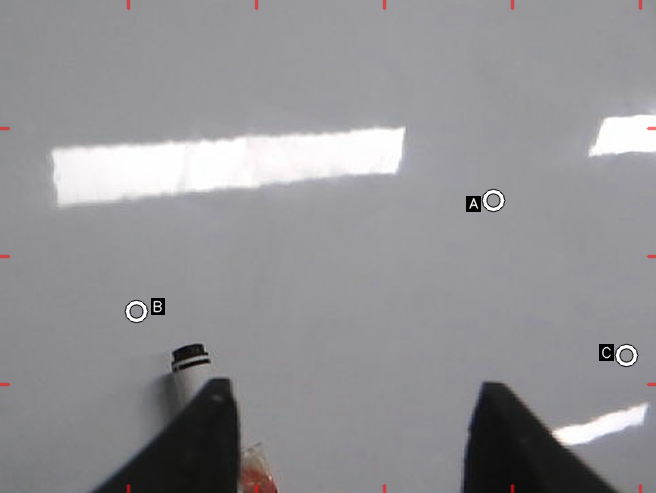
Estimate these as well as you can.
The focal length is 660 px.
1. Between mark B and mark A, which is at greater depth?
mark A
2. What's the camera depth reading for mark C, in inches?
~14.9 inches
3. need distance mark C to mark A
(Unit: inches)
~4.6 inches
